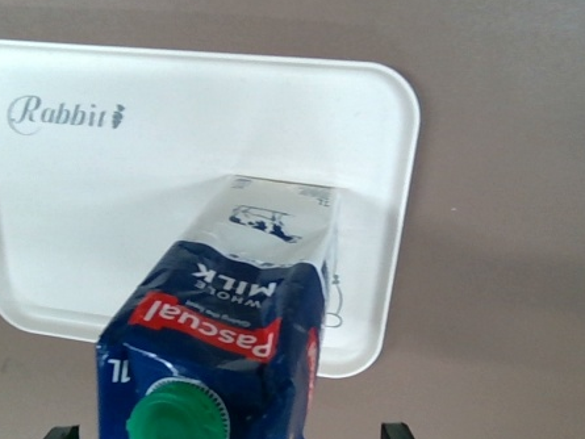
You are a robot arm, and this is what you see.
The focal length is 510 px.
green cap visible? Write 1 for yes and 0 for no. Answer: 1
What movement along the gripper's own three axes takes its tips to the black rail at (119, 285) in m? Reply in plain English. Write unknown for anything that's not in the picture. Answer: unknown
